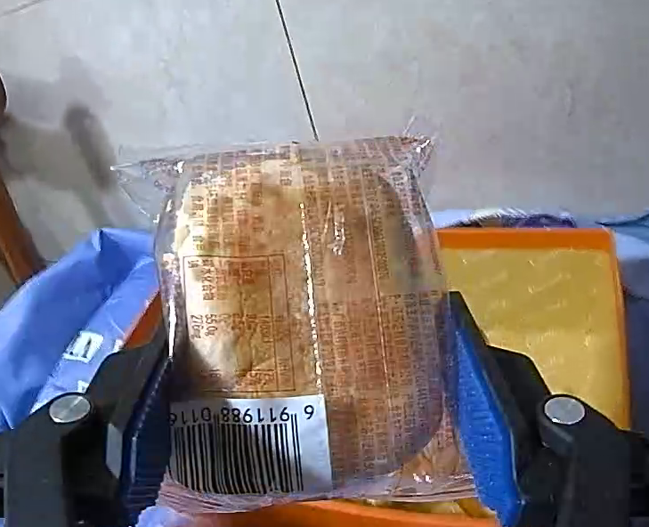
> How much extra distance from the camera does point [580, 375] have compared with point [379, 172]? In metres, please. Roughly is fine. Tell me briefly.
0.29 meters, approximately.
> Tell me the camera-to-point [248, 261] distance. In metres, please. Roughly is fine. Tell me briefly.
I'd say 0.11 meters.
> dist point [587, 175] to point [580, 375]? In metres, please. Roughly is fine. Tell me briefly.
I'd say 0.18 meters.
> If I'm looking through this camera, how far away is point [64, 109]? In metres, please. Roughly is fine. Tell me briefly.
About 0.59 meters from the camera.
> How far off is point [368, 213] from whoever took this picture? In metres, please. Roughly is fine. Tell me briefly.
It's 0.11 meters away.
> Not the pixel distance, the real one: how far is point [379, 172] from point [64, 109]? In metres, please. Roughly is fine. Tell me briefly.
My estimate is 0.59 meters.
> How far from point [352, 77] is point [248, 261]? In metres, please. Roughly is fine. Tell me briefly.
Roughly 0.38 meters in a straight line.
